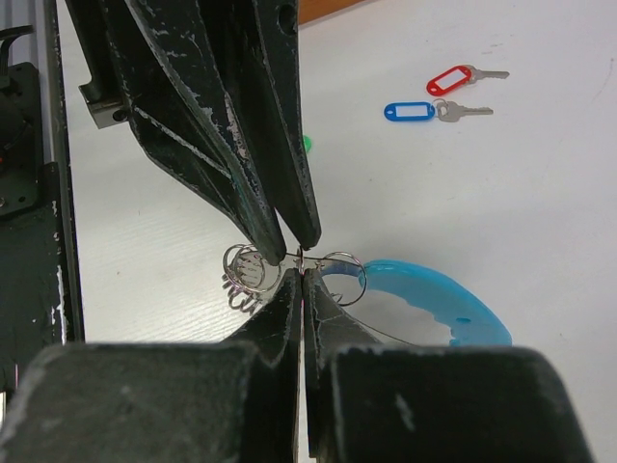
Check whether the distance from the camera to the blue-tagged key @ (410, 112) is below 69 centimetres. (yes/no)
Yes.
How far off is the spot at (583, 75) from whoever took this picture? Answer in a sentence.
From where the picture was taken, the spot at (583, 75) is about 36.9 centimetres away.
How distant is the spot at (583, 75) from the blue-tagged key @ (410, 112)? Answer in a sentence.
Between the blue-tagged key @ (410, 112) and the spot at (583, 75), the distance is 17.9 centimetres.
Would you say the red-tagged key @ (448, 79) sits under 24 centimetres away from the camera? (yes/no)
No.
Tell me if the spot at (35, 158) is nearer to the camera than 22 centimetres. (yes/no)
No.
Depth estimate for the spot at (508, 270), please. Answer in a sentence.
The distance between the lens and the spot at (508, 270) is 29.5 centimetres.
